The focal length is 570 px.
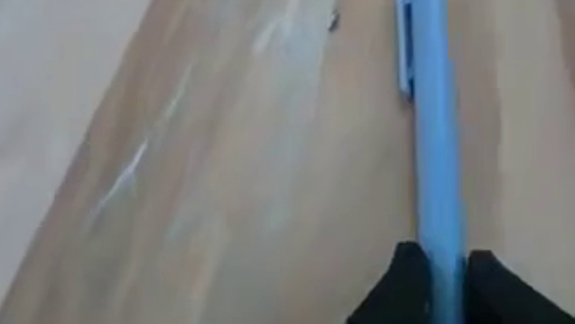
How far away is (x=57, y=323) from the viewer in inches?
3.59

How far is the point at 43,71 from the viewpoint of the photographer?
11.0 centimetres

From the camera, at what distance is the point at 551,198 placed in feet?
0.34

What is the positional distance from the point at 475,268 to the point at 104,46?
7.8cm

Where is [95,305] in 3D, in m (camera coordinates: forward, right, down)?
(0.093, -0.029, 0.022)

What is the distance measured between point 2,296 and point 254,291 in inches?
1.42

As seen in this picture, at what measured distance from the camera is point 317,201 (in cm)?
10.2

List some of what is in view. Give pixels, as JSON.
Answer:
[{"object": "blue pen", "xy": [429, 127]}]

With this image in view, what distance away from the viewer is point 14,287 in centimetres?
9.3

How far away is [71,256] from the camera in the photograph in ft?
0.31

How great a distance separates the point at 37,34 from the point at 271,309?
66 mm

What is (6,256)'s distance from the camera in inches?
3.71

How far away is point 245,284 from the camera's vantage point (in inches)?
3.74

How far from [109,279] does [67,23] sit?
5.0cm

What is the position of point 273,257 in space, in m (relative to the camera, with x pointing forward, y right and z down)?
(0.097, -0.002, 0.016)
